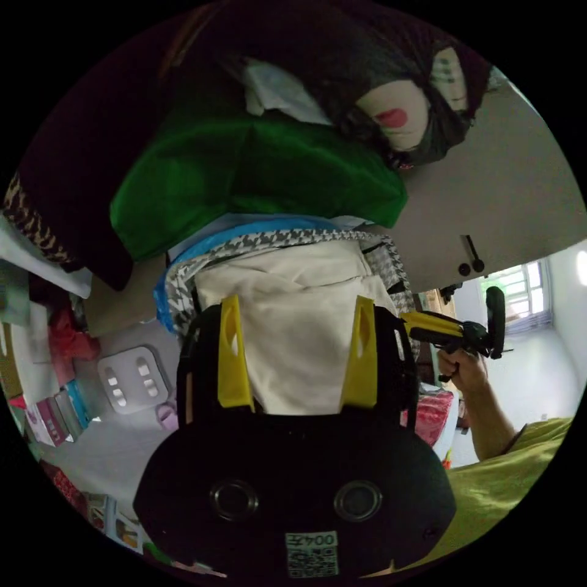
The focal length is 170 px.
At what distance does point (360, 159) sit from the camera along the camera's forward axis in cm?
26.5

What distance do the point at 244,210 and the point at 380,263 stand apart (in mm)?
400

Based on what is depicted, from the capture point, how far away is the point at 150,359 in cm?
58.4

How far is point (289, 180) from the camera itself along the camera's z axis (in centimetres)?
24.8

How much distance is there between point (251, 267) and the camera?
0.828 feet

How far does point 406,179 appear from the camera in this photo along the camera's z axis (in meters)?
0.625

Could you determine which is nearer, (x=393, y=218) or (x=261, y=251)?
(x=261, y=251)

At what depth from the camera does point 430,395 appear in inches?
36.25

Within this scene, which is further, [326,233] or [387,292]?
[387,292]

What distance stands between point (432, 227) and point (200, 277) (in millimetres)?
984

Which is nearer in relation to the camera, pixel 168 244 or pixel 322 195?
pixel 168 244

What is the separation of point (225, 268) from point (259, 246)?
60 millimetres

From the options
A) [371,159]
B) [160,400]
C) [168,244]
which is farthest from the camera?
[160,400]

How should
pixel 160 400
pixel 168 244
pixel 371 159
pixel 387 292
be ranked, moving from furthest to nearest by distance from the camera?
pixel 160 400
pixel 387 292
pixel 371 159
pixel 168 244

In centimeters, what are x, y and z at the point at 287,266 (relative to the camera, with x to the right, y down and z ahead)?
(-1.5, -5.5, 28.4)

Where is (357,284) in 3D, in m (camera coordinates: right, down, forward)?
(0.140, -0.034, 0.378)

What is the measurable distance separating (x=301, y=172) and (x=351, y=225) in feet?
1.205

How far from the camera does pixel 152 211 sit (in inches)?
6.53

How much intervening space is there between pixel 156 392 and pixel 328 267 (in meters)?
0.878

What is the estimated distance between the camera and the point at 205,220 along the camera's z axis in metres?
0.245

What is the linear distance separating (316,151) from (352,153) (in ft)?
0.346

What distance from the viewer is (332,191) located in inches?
11.80

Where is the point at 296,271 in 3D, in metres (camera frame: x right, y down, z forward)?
(0.001, -0.047, 0.296)
